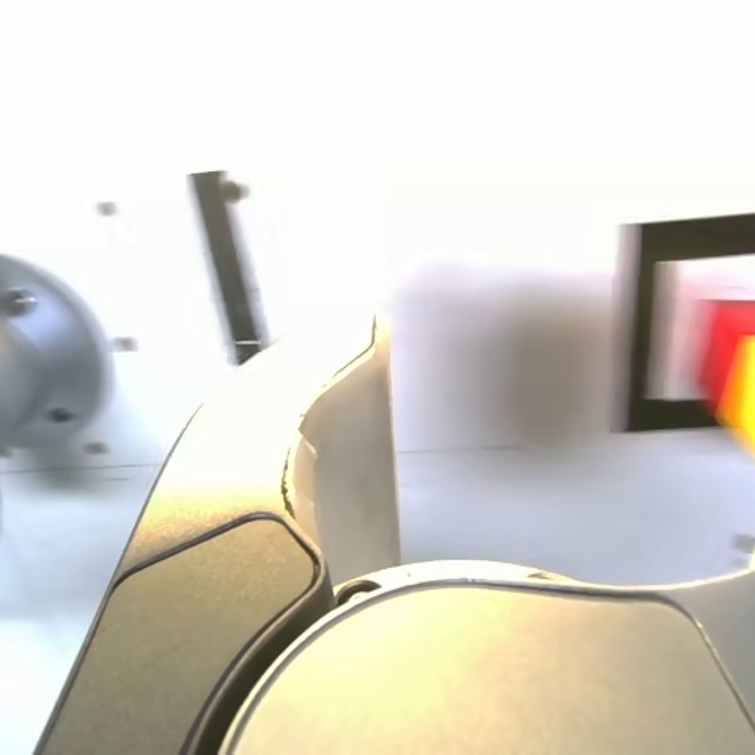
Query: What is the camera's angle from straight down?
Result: 27 degrees
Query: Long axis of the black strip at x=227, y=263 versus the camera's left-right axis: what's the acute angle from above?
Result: 82 degrees
